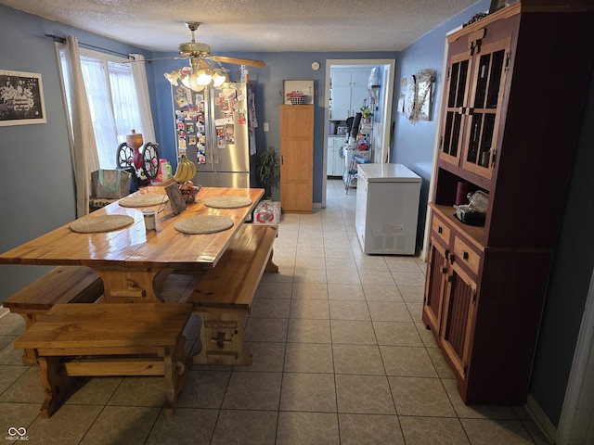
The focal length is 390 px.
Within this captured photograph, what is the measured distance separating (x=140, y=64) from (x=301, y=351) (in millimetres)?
4212

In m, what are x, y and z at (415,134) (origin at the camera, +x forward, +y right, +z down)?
(4.28, 1.30, -0.97)

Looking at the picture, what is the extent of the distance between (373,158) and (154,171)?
13.5 ft

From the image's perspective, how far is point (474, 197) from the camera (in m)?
2.24

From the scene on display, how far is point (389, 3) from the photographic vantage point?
2795mm

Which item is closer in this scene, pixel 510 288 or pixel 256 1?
pixel 510 288

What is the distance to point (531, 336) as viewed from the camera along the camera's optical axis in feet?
6.33

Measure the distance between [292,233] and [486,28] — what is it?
336 centimetres

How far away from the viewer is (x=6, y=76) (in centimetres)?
289

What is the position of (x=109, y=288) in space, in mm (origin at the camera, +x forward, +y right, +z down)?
(2193, -1062, 375)

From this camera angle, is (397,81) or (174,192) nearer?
(174,192)

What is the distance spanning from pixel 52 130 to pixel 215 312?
238 centimetres

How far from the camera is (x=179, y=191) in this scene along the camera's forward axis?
2.89 m

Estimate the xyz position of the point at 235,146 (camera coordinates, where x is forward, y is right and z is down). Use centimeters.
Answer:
(516, -82, -102)

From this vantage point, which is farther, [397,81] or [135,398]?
[397,81]

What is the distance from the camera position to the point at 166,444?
1.80 m

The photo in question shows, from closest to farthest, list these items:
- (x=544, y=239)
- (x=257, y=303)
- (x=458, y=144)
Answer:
(x=544, y=239), (x=458, y=144), (x=257, y=303)

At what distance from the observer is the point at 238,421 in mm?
1942

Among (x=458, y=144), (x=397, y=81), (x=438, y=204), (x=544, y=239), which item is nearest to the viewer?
(x=544, y=239)

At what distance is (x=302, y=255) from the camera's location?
13.6 ft

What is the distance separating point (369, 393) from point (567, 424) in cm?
90

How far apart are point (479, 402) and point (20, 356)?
271 centimetres

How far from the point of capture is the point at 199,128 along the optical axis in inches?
202
